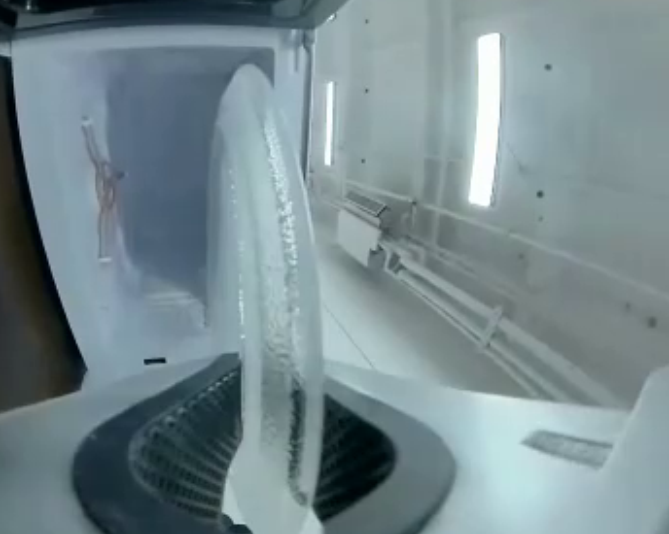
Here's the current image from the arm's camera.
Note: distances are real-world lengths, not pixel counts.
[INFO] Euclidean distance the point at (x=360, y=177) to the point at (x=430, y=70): 189.8 cm
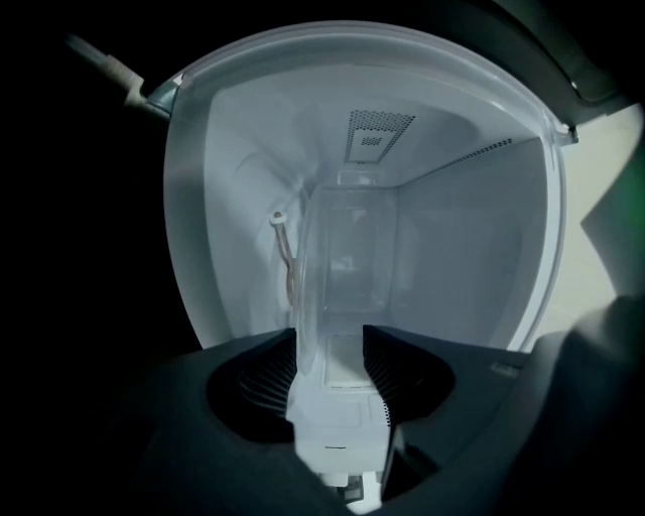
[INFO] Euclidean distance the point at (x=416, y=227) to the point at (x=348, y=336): 22.4 cm
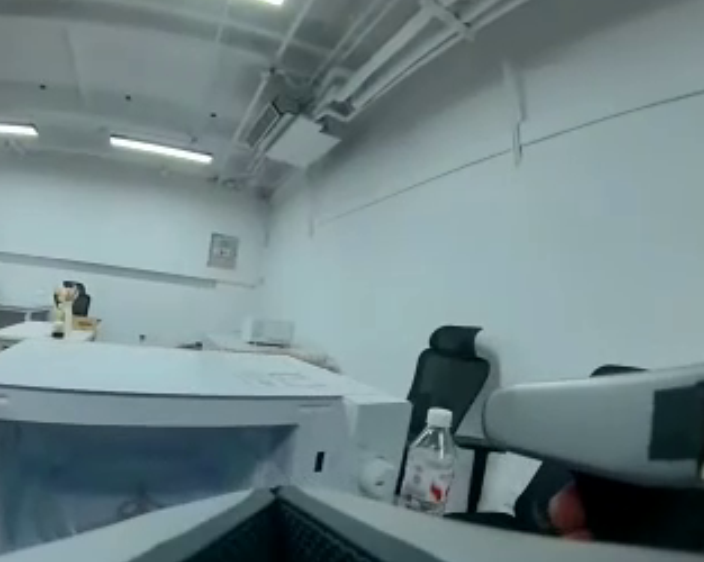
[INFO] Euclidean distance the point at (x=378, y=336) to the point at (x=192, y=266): 327.5 cm
